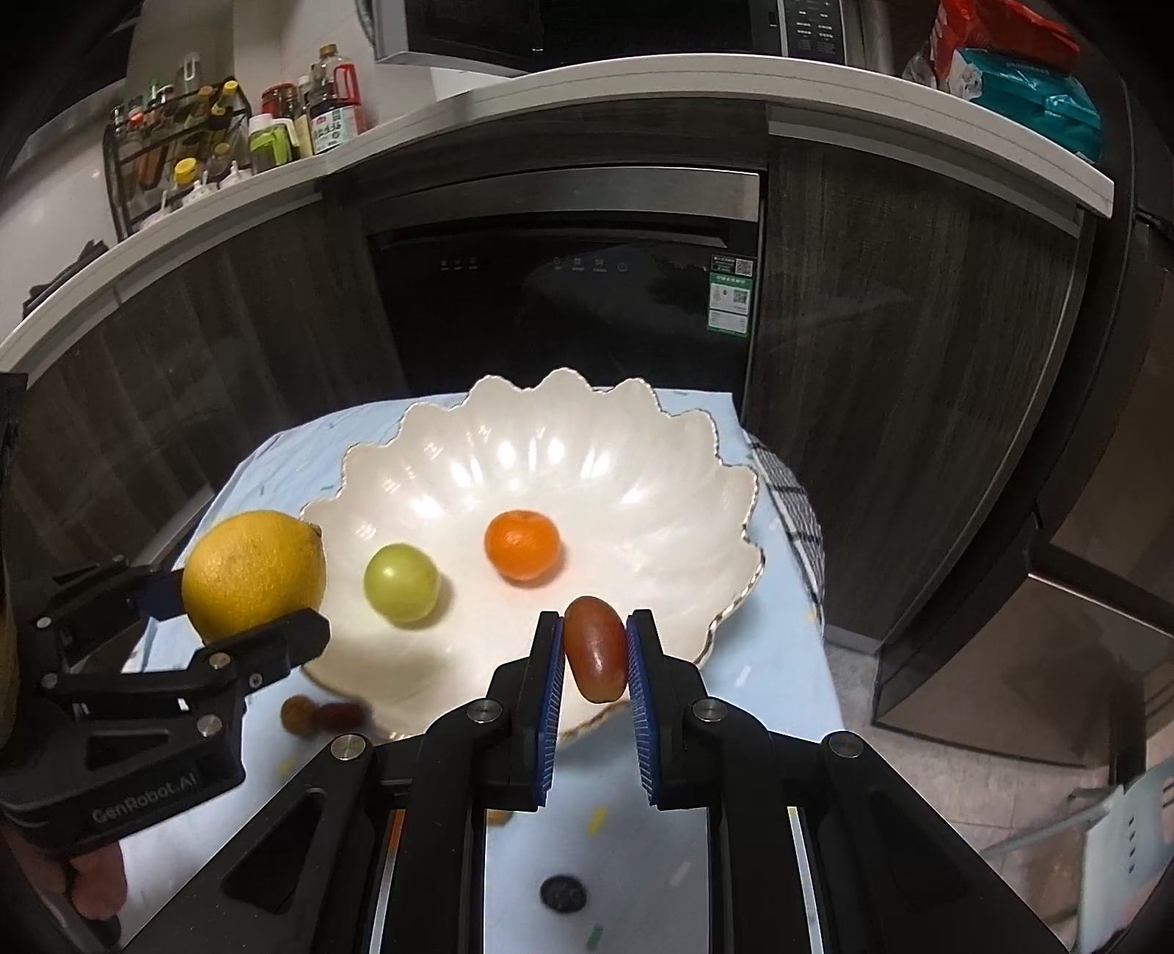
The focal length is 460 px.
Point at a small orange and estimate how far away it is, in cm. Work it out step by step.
Pixel: (523, 544)
Opposite edges: (484, 546), (560, 546)
Span in pixels = 560 - 484 = 76 px
Physical span ~ 4.5 cm
Distance from the camera = focal length * physical span / span in pixels = 460 * 4.5 / 76 = 27.2 cm
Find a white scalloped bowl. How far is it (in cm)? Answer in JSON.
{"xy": [637, 492], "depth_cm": 31.8}
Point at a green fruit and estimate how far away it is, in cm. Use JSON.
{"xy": [401, 581], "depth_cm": 24.0}
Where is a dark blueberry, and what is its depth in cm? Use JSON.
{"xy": [560, 892], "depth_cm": 14.8}
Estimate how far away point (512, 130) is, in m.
0.366
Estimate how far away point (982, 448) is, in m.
0.348
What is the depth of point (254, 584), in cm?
11.4
